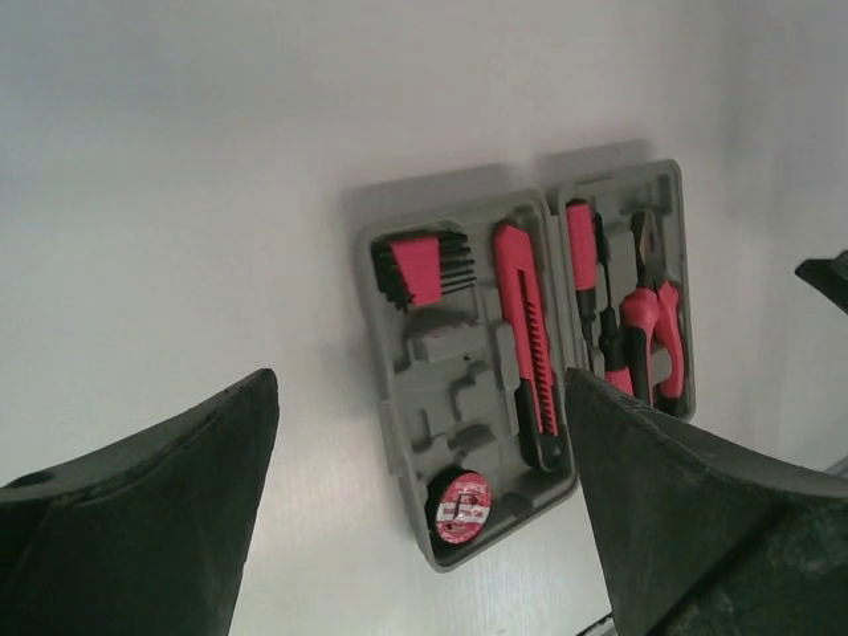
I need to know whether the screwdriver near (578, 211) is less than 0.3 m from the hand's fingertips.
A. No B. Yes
B.

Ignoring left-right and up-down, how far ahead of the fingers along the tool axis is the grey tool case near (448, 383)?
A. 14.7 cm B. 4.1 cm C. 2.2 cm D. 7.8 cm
D.

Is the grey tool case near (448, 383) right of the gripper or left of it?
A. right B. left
A.

